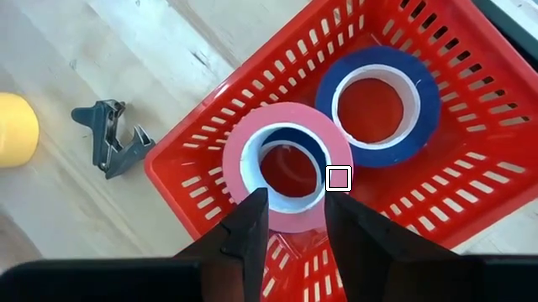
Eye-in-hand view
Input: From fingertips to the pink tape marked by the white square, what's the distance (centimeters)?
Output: approx. 1.9 centimetres
